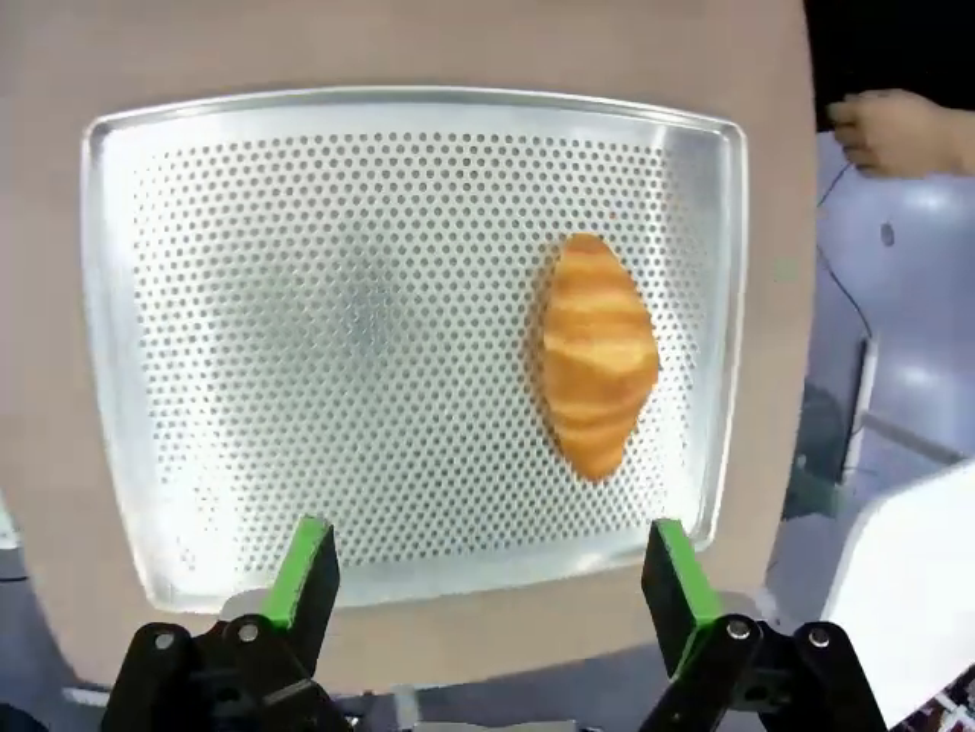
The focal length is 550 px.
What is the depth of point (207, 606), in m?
0.304
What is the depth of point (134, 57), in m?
0.231
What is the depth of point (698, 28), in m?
0.301
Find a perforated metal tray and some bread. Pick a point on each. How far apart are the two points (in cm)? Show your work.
Perforated metal tray: at (306, 305), depth ~ 28.9 cm
Bread: at (594, 356), depth ~ 28.4 cm
Gap in the image plane ~ 15.7 cm
Depth gap = 28.9 - 28.4 = 0.5 cm
Total distance = sqrt(gap in the image plane**2 + depth gap**2) = sqrt(15.7**2 + 0.5**2) = 15.7 cm
